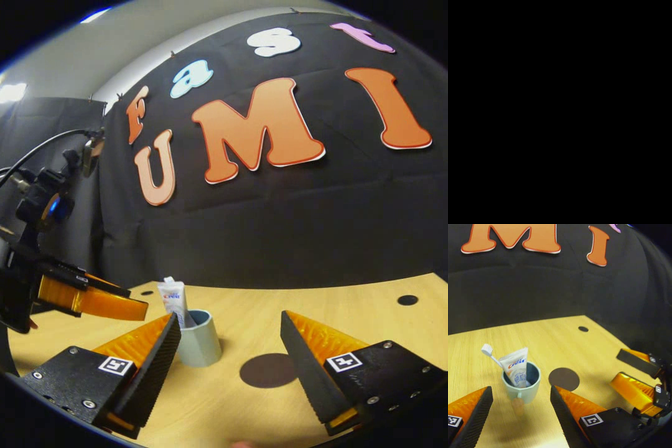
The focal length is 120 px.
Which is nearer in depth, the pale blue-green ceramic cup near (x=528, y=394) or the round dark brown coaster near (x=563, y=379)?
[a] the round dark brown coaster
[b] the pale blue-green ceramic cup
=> b
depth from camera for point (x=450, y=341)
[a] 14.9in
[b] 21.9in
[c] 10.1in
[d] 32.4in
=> a
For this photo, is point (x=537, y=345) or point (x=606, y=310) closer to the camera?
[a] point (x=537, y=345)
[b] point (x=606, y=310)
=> a
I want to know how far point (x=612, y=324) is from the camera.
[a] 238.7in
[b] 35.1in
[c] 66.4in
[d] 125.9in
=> b
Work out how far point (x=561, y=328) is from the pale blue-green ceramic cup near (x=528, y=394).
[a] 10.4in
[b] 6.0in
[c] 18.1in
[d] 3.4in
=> c
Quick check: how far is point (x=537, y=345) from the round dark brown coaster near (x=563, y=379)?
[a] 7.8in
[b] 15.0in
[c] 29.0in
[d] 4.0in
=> a
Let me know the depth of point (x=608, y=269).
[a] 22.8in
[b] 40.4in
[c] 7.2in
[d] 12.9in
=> a
